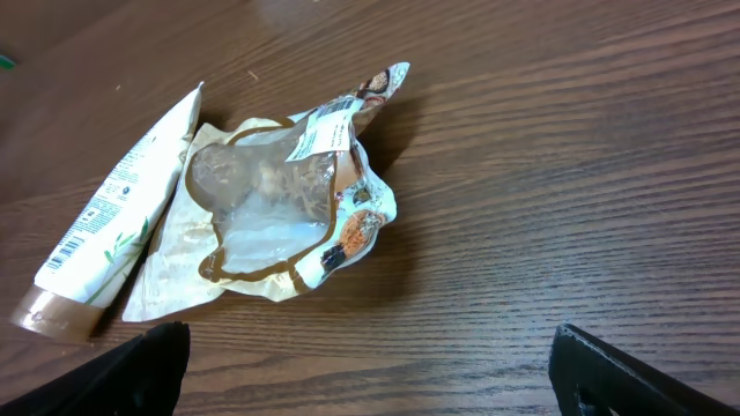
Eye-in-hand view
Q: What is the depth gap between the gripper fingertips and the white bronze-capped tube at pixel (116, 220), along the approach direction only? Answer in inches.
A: 6.7 inches
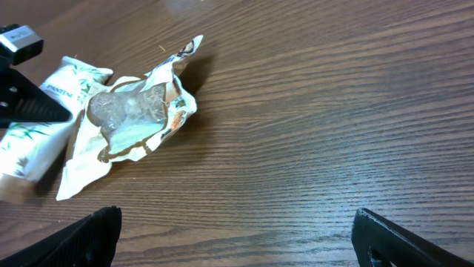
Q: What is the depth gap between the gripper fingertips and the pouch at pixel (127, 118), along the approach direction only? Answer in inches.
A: 6.0 inches
